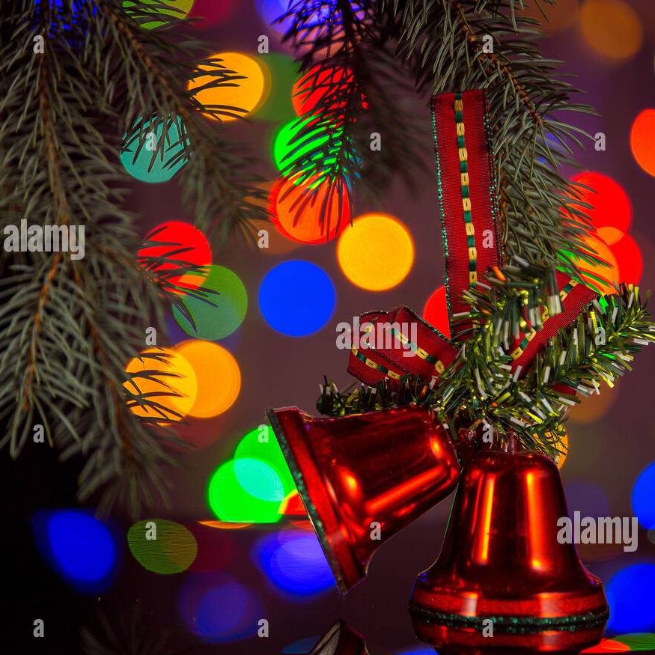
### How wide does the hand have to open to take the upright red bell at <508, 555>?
Best guess: 5.3cm.

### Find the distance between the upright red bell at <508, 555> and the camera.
Estimated at 41.3cm.

